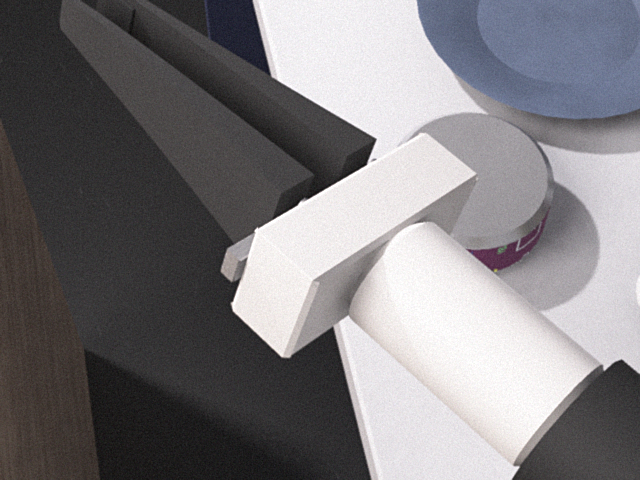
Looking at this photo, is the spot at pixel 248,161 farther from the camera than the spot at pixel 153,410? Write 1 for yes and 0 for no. 0
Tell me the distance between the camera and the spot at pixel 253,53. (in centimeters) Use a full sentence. The spot at pixel 253,53 is at a depth of 117.2 cm.
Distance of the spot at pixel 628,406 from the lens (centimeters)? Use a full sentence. From the viewpoint of this photo, the spot at pixel 628,406 is 34.3 cm away.
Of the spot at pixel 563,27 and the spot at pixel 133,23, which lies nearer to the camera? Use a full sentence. Looking at the spot at pixel 563,27 and the spot at pixel 133,23, what sits nearer the lens is the spot at pixel 133,23.
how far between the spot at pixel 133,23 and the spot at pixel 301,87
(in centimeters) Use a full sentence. In the real scene, the spot at pixel 133,23 and the spot at pixel 301,87 are separated by 25.7 cm, point to point.
